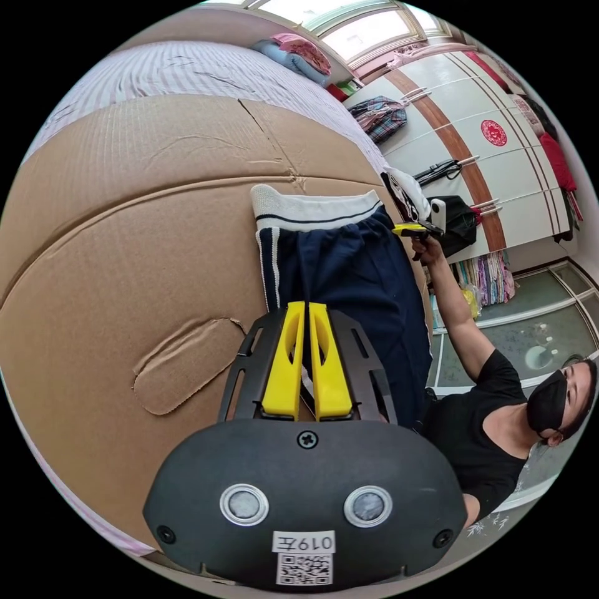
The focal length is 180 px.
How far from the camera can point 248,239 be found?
23.0cm

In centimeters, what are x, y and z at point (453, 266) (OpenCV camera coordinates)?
(224.7, -56.1, 200.9)

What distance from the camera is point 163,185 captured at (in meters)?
0.153

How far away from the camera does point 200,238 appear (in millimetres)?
185

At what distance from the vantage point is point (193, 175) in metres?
0.182

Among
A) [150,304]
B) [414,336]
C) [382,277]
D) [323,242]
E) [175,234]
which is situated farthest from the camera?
[414,336]

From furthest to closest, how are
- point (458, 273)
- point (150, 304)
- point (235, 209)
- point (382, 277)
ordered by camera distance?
point (458, 273)
point (382, 277)
point (235, 209)
point (150, 304)

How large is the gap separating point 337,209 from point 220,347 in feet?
1.192

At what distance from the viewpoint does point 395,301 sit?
1.563 feet

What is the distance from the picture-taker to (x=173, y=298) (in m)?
0.157

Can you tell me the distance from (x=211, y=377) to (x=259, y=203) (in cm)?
24.3

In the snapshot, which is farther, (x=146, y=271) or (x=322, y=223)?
(x=322, y=223)

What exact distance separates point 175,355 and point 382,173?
1.406 m

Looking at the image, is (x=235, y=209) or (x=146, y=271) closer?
(x=146, y=271)

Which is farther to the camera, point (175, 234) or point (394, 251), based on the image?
point (394, 251)

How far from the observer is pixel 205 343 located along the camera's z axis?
17.2cm

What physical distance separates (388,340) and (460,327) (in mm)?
384

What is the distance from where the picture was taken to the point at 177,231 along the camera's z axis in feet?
0.546

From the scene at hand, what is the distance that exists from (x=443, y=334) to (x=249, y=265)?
2.892 meters

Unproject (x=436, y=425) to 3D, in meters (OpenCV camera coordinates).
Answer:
(0.578, 0.523, 0.513)

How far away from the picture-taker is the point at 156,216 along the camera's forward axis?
149mm

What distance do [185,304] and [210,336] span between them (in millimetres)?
44

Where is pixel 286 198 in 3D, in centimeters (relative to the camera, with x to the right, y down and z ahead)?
(-2.8, -18.1, 26.8)
